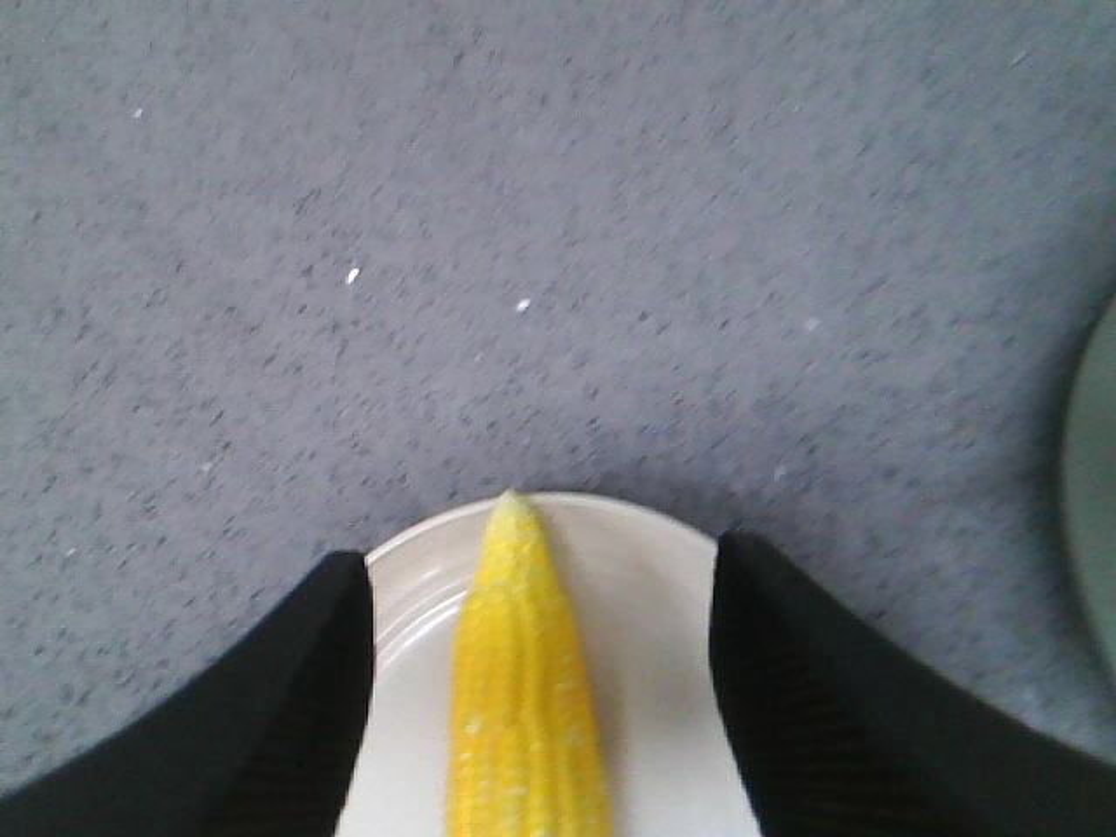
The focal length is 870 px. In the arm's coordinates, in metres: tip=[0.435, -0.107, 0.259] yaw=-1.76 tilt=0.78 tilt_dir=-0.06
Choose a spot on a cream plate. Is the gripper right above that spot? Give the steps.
Cream plate: at (654, 628)
Where the gripper would land: (592, 676)
Error right in the picture ≈ 0.019 m
Error up in the picture ≈ 0.016 m
Picture right, in the arm's axes = (cos(yaw), sin(yaw)) = (cos(-1.76), sin(-1.76)) = (-0.188, -0.982)
Picture up, in the arm's axes = (-sin(yaw), cos(yaw)) = (0.982, -0.188)
Move = error right · picture right + error up · picture up = 0.019 · (-0.188, -0.982) + 0.016 · (0.982, -0.188) = (0.012, -0.022) m
New position = tip + move = (0.435, -0.107) + (0.012, -0.022) = (0.447, -0.129) m
Distance to move = √(0.012² + (-0.022)²) = 0.025 m
Lined up (within 0.02 m)? 0.025 ≥ 0.02, so no
